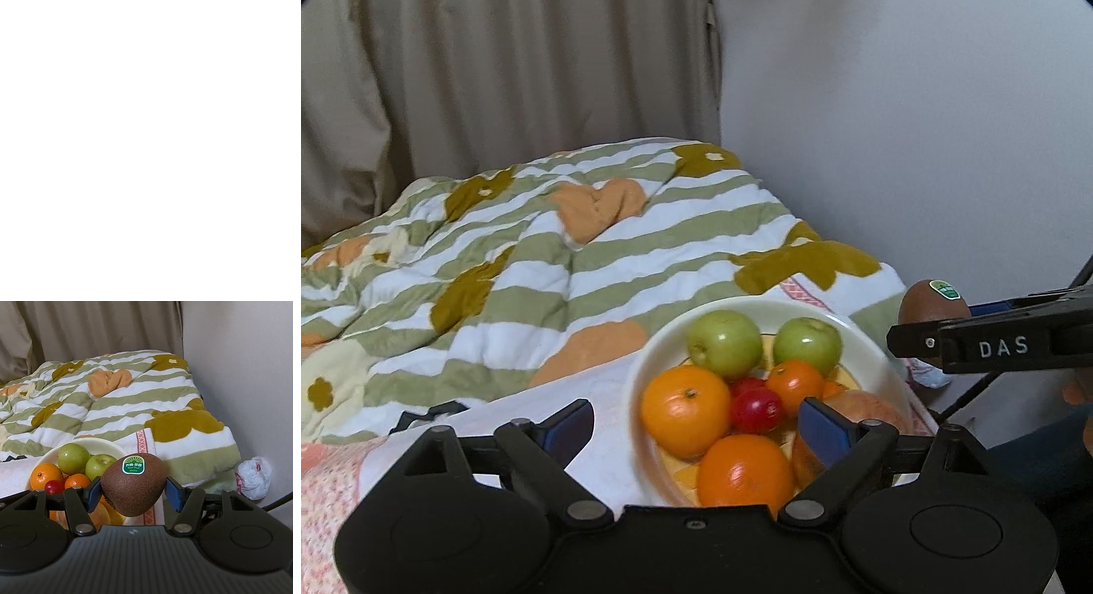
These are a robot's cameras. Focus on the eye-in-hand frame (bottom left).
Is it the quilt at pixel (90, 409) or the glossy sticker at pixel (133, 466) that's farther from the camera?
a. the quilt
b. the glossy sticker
a

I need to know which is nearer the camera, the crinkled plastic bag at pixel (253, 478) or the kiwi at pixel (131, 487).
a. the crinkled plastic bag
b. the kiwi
b

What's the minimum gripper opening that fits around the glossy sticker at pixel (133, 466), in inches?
0.7 inches.

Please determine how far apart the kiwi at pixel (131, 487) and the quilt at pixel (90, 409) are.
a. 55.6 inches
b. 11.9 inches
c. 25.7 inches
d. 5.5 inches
c

